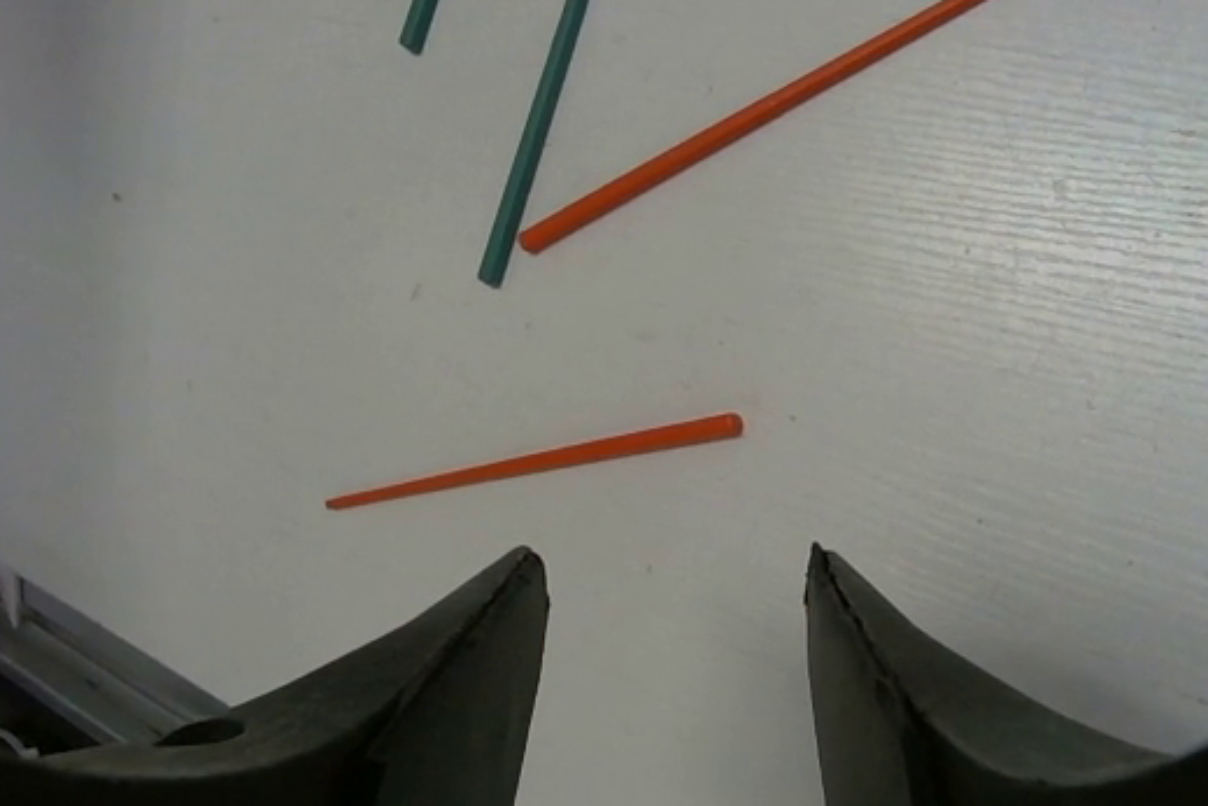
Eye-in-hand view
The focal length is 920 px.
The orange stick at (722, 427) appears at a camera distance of 0.293 metres.
